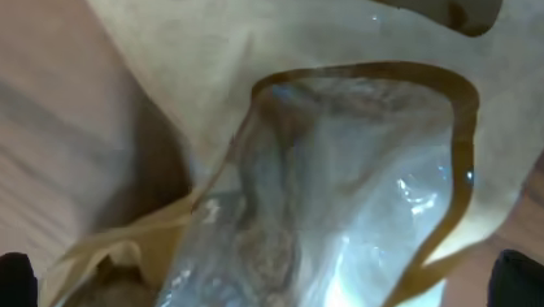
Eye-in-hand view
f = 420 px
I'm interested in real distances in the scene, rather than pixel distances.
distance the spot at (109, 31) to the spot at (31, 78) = 34 mm
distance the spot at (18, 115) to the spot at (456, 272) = 154 mm
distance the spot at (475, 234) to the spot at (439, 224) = 12 mm
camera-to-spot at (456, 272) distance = 141 mm
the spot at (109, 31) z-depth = 124 mm
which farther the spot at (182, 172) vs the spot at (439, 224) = the spot at (182, 172)
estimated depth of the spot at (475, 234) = 121 mm
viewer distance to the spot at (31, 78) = 133 mm
